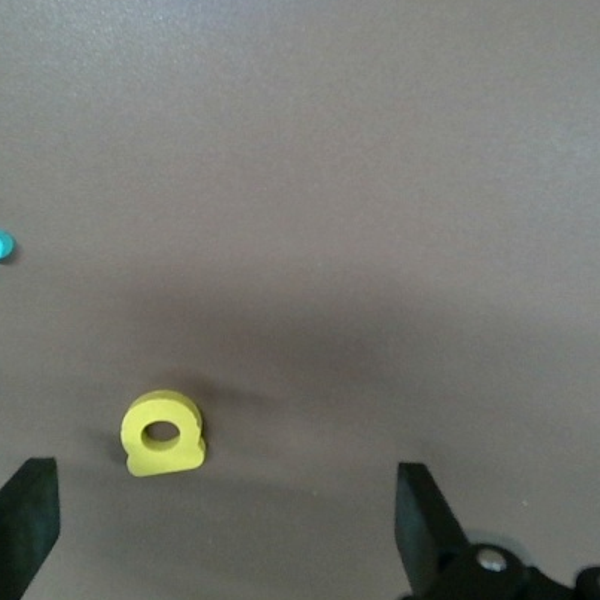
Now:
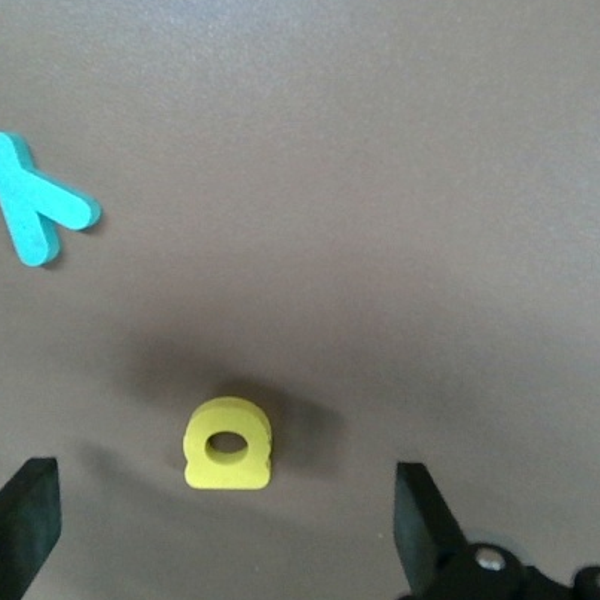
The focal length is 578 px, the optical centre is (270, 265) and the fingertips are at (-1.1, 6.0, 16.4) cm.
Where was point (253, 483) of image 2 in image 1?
[189, 464]
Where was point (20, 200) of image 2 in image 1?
out of view
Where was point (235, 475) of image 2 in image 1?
[173, 459]
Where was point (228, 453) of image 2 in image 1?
[164, 440]
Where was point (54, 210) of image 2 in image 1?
out of view
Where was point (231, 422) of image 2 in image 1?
[162, 412]
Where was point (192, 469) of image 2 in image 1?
[133, 460]
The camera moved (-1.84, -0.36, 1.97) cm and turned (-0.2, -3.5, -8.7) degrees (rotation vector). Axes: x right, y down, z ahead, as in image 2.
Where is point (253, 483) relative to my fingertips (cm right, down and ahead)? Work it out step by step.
In image 1: (189, 464)
Lens distortion: small
With the camera's turn undone = (189, 464) rotated by (0.2, 3.5, 8.7) degrees = (196, 448)
Parallax in x = 196 − 253 = -57 px
Pixels from centre = 196 − 270 = -74 px
Depth = (focal length × move right − pixels from centre × move ahead) / parallax = (578 × (-1.84) − (-74) × 1.97) / (-57) = (-1063.52 − (-145.78)) / (-57) = -917.74 / (-57) = 16.1 cm
Right of the camera = (x − centre x) × depth / focal length = (253 − 270) × 16.1 / 578 = -0.5 cm
Down from the camera = (y − centre y) × depth / focal length = (483 − 265) × 16.1 / 578 = 6.1 cm
Offset = (right, down, depth) − fingertips = (-0.5, 6.1, 16.1) − (-1.1, 6.0, 16.4) = (0.6, 0.1, -0.3) cm
Would the fingertips close on that exact spot? yes
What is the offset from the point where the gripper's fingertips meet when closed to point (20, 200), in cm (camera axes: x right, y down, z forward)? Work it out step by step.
In image 1: out of view, so can't triangulate
Depth ≈ 14.8 cm
Right of the camera = (x − centre x) × depth / focal length = (20 − 270) × 14.8 / 578 = -6.4 cm
Down from the camera = (y − centre y) × depth / focal length = (200 − 265) × 14.8 / 578 = -1.7 cm
Offset = (right, down, depth) − fingertips = (-6.4, -1.7, 14.8) − (-1.1, 6.0, 16.4) = (-5.3, -7.7, -1.6) cm
Would the fingertips close on that exact spot? no
